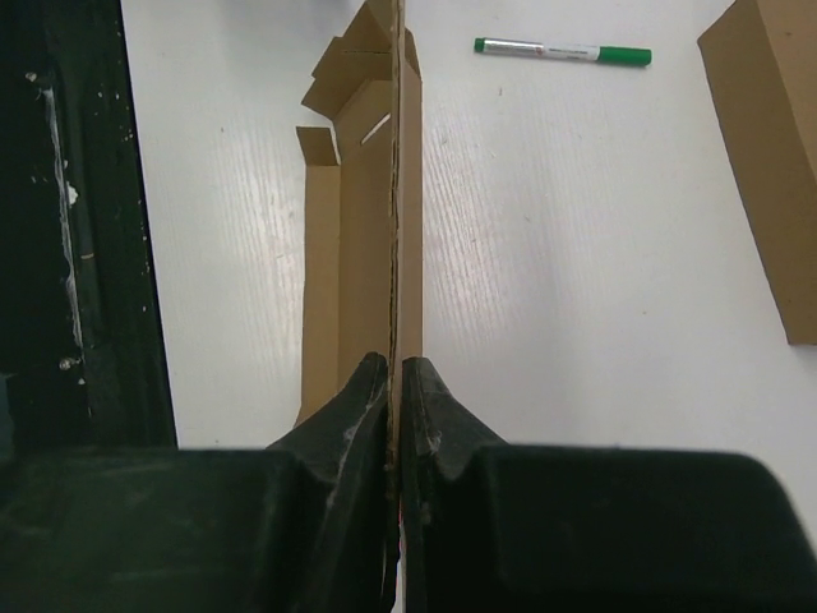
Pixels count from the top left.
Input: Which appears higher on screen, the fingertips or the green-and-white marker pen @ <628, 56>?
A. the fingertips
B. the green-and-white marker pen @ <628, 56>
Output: B
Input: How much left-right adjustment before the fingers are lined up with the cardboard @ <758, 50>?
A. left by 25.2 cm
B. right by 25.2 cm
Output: B
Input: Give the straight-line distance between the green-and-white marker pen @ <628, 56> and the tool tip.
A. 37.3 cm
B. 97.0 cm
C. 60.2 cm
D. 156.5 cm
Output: A
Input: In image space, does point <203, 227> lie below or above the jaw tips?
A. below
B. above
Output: B
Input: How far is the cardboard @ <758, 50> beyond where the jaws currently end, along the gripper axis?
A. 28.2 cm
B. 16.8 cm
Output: A
